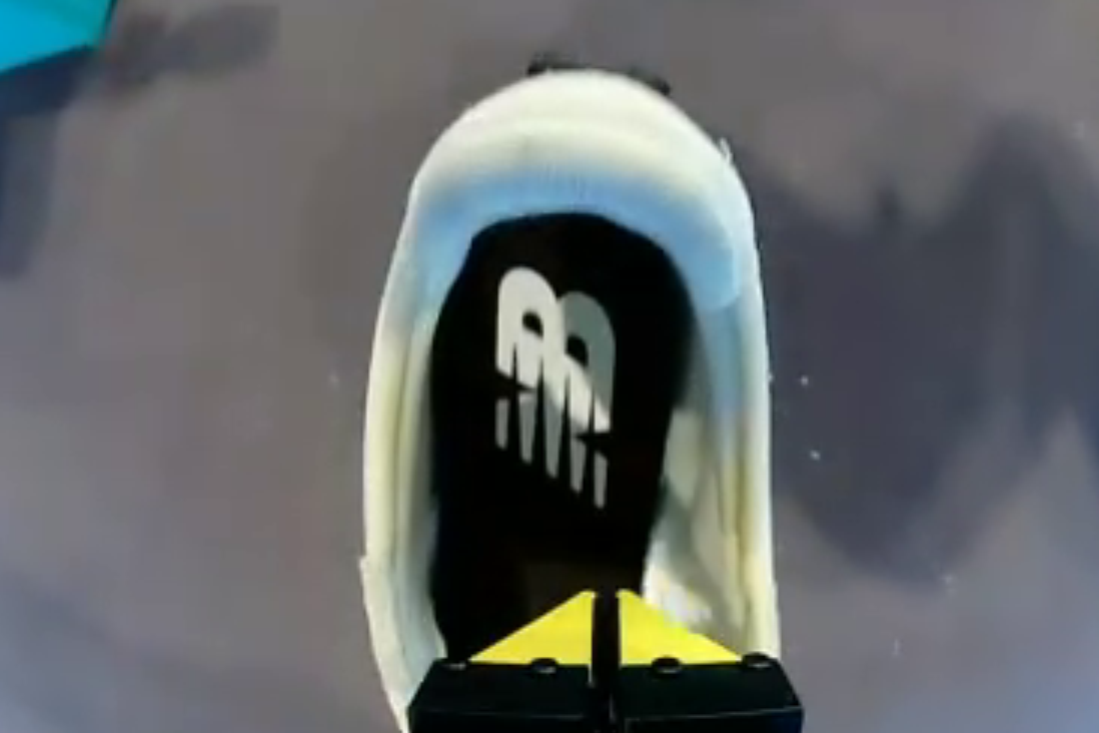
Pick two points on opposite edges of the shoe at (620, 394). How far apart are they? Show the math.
Real size ≈ 6.7 cm
Endpoints: (367, 403), (766, 389)
Apparent size = √((766 − 367)² + (403 − 389)²) = 399 px
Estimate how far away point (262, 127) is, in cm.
16.9
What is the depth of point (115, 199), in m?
0.17
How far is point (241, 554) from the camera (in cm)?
19.2
